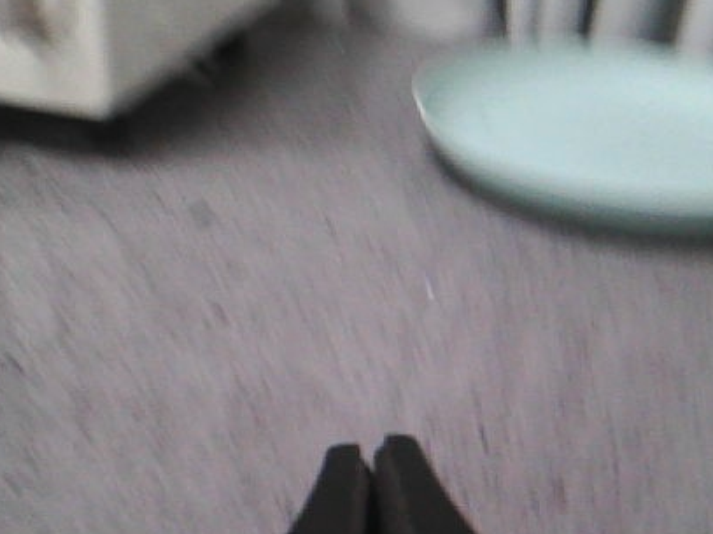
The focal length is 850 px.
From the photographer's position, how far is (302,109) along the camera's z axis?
0.46 metres

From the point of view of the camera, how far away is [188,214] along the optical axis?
349 mm

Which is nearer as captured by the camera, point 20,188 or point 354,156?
point 20,188

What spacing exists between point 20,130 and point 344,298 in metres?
0.20

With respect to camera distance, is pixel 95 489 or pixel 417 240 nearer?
pixel 95 489

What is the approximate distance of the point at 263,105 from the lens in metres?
0.46

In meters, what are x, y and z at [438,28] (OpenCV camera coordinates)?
(0.060, -0.172, 0.622)

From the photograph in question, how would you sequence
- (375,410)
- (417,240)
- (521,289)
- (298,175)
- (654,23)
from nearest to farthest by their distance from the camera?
(375,410)
(521,289)
(417,240)
(298,175)
(654,23)

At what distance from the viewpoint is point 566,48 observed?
0.49m

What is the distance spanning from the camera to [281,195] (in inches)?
14.50

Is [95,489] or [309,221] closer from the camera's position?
[95,489]

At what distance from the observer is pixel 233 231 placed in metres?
0.34

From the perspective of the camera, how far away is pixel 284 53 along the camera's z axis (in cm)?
54.0

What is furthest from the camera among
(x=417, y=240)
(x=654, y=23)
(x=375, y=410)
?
(x=654, y=23)

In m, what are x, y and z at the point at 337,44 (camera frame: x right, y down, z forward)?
(-0.012, -0.145, 0.560)

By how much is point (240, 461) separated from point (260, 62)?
13.39 inches

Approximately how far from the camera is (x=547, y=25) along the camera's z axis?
58.2 centimetres

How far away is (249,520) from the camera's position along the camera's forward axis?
21.4cm

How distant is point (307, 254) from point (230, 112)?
0.15 meters

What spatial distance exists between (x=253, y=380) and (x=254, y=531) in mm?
59

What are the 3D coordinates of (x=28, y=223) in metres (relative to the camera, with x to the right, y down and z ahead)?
(-0.127, -0.017, 0.337)

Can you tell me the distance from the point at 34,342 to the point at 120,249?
0.197 feet

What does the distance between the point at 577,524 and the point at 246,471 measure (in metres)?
0.09
